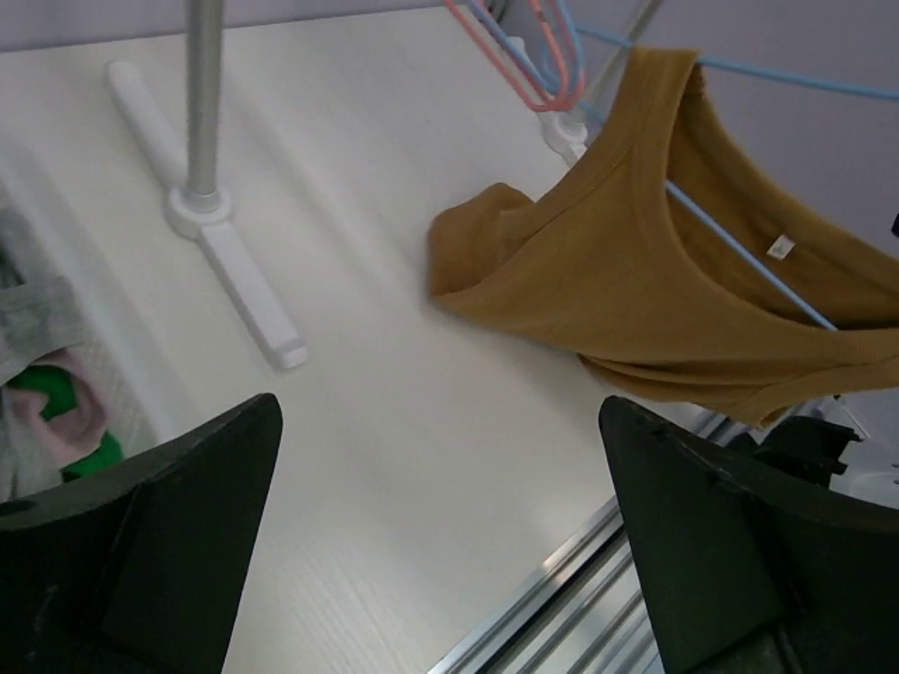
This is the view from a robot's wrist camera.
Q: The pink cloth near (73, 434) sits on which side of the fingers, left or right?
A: left
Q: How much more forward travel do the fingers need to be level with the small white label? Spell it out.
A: twenty centimetres
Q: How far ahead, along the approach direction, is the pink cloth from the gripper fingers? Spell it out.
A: eleven centimetres
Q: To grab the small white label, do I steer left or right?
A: right
